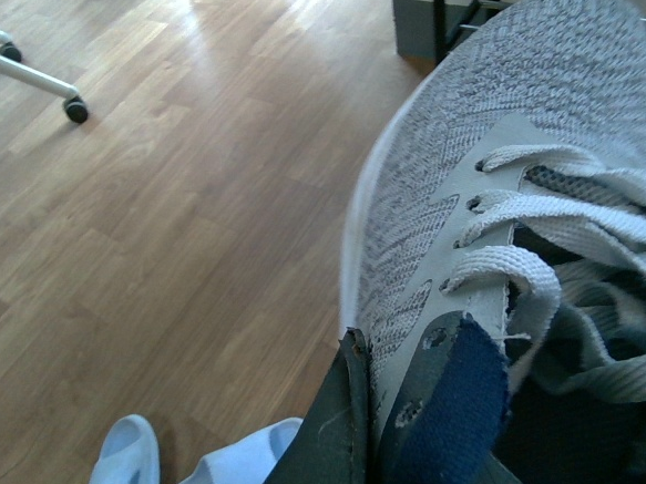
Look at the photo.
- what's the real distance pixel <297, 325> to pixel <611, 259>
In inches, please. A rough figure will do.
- Taking depth into account, pixel <297, 325> and pixel <611, 259> are 21 in apart.
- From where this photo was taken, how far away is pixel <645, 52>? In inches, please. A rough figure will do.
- Measured from the camera, pixel <645, 52> is 6 in away.
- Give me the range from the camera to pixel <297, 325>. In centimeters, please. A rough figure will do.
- Pixel <297, 325> lies at roughly 62 cm from the camera.
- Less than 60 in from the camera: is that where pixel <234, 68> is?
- yes
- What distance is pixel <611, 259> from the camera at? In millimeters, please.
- The z-distance from the camera to pixel <611, 259> is 94 mm.
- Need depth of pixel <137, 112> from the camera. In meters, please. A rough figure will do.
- From where the picture was taken, pixel <137, 112> is about 1.00 m away.
